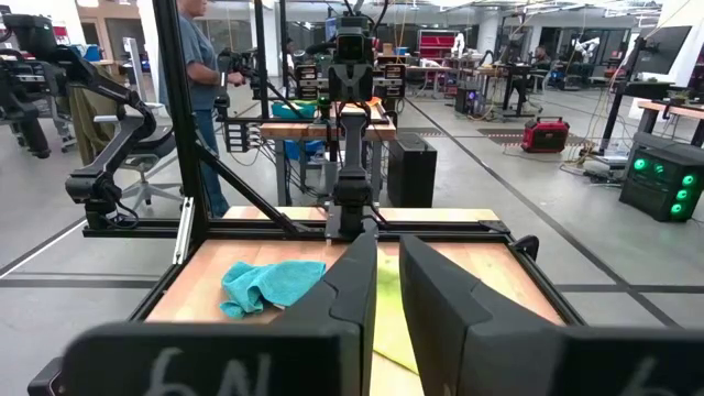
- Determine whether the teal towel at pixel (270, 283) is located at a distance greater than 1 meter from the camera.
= No
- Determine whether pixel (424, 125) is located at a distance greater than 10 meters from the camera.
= No
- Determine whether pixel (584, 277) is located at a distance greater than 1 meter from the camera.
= Yes
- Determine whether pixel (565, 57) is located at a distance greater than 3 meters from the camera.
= Yes
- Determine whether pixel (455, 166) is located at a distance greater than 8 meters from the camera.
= No
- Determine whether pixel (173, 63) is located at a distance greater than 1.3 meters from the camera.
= No
